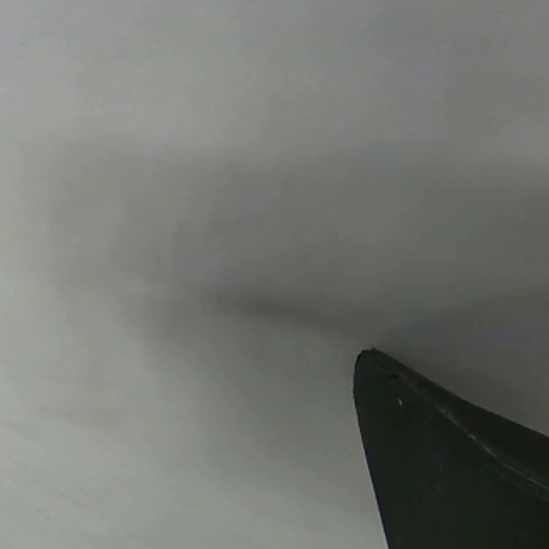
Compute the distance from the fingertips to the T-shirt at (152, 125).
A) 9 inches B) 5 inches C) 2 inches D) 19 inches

C) 2 inches

